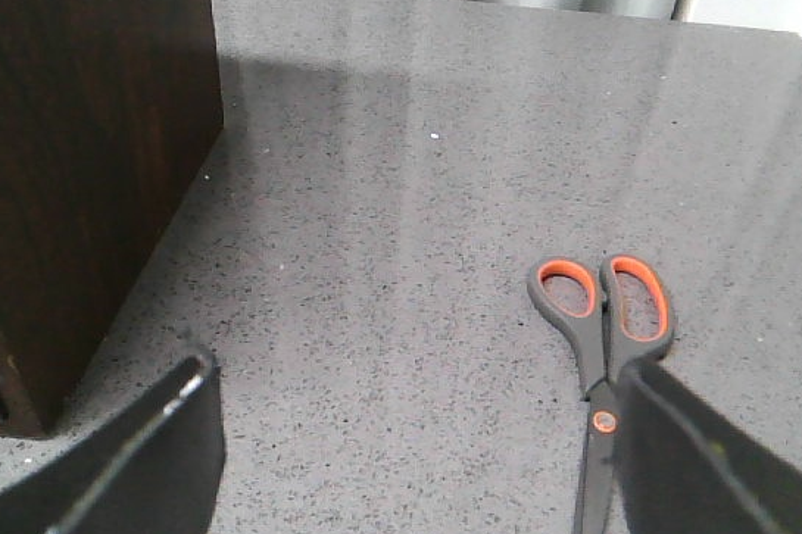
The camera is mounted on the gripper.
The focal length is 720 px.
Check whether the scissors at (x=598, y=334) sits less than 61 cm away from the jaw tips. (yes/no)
yes
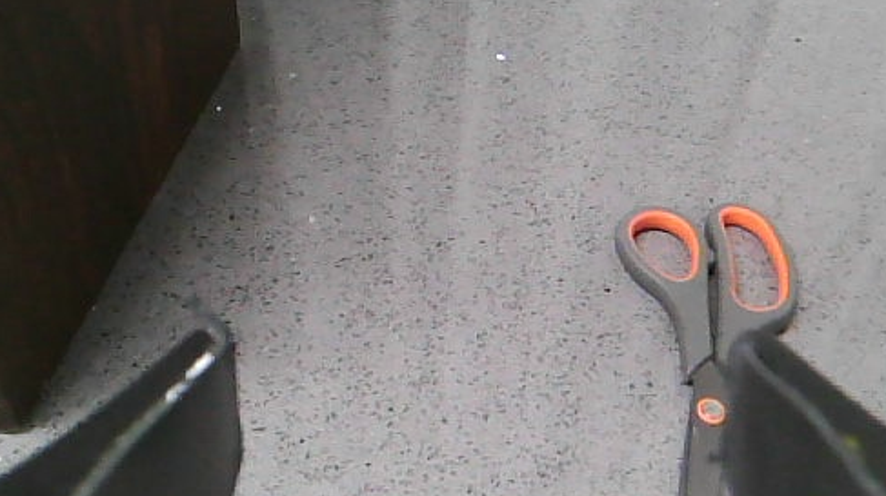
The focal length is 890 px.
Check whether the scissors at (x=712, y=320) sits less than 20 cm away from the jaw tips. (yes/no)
no
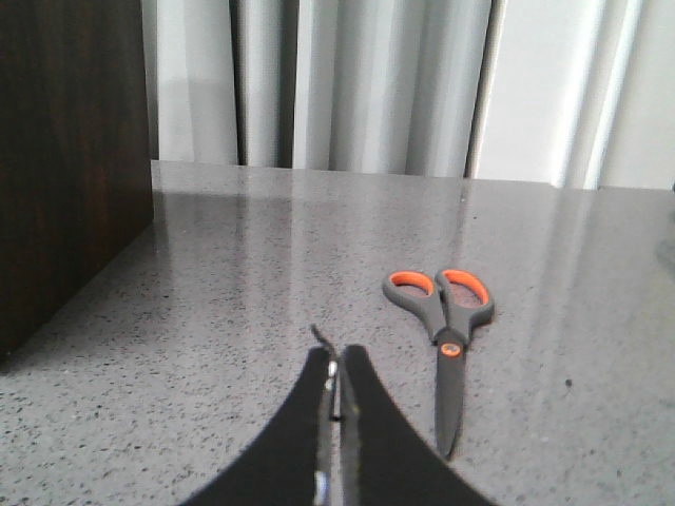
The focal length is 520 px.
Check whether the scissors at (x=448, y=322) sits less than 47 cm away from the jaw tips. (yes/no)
yes
